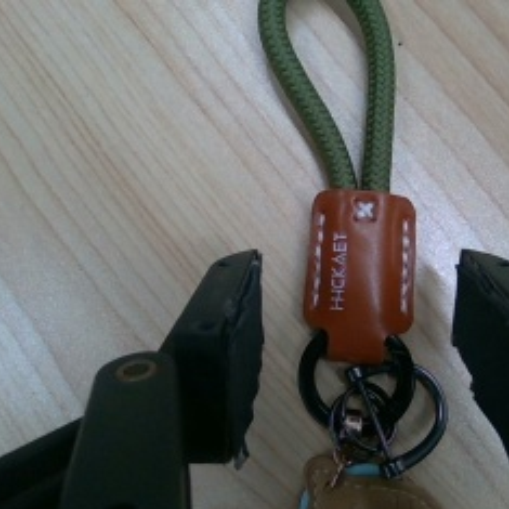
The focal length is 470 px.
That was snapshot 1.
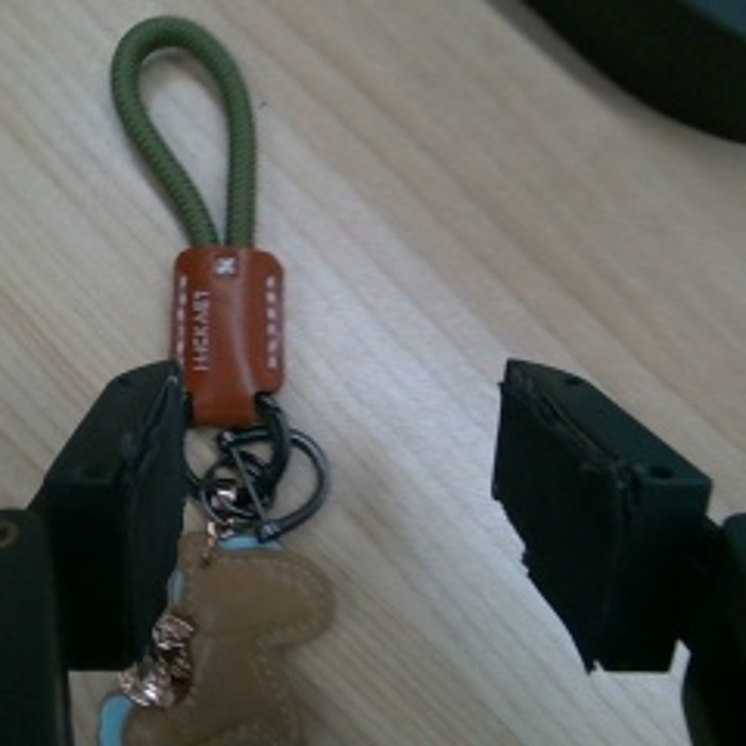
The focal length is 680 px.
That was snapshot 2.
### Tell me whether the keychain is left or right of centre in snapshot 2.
Left

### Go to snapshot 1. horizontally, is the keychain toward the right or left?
Right

